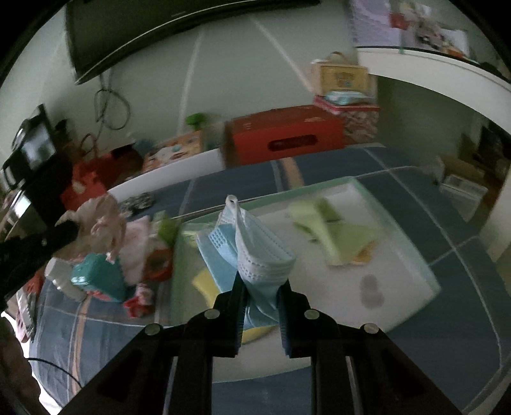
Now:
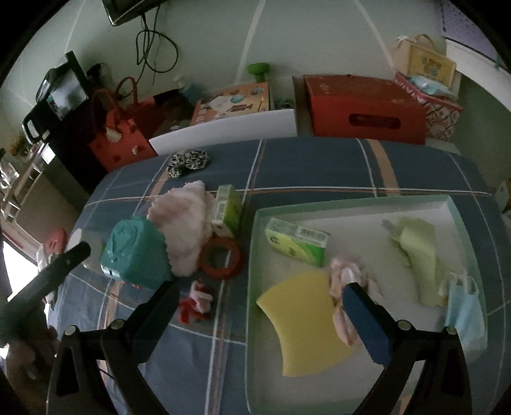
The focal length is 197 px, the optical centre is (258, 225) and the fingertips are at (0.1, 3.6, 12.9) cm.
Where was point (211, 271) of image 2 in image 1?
[153, 275]
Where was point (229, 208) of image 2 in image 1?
[163, 226]
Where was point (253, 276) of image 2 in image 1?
[179, 270]
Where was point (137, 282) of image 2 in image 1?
[98, 285]
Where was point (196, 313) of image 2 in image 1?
[140, 306]
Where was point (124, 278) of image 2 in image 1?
[88, 282]
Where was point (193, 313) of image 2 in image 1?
[139, 308]
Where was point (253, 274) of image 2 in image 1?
[179, 269]
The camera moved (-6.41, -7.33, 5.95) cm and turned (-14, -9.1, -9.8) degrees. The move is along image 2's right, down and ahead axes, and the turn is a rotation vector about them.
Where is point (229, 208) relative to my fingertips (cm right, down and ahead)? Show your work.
In image 1: (163, 226)
Lens distortion: small
Corrected for the turn = (163, 226) rotated by (14, 9.1, 9.8) degrees = (202, 165)
Parallax in y = 165 − 208 = -43 px
Pixels from centre = 165 − 225 = -60 px
Depth = (focal length × move down − pixels from centre × move ahead) / parallax = (197 × (-7.33) − (-60) × 5.95) / (-43) = (-1444.01 − (-357)) / (-43) = -1087.01 / (-43) = 25.3 cm
Right of the camera = (x − centre x) × depth / focal length = (229 − 258) × 25.3 / 197 = -3.7 cm
Down from the camera = (y − centre y) × depth / focal length = (208 − 225) × 25.3 / 197 = -2.2 cm
From the fingertips = (right, down, depth) − fingertips = (-3.7, -2.2, 25.3) − (0.1, 3.6, 12.9) = (-3.8, -5.8, 12.4) cm
Is that point where the fingertips would close? no
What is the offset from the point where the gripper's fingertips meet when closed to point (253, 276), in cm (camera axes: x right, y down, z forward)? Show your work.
In image 1: (179, 270)
Lens distortion: small
Corrected for the turn = (179, 270) rotated by (14, 9.1, 9.8) degrees = (212, 210)
Parallax in y = 210 − 276 = -66 px
Pixels from centre = 210 − 225 = -15 px
Depth = (focal length × move down − pixels from centre × move ahead) / parallax = (197 × (-7.33) − (-15) × 5.95) / (-66) = (-1444.01 − (-89.25)) / (-66) = -1354.76 / (-66) = 20.5 cm
Right of the camera ≈ -0.6 cm
Down from the camera ≈ 5.5 cm
From the fingertips = (right, down, depth) − fingertips = (-0.6, 5.5, 20.5) − (0.1, 3.6, 12.9) = (-0.7, 1.9, 7.6) cm
Is that point where the fingertips would close? no
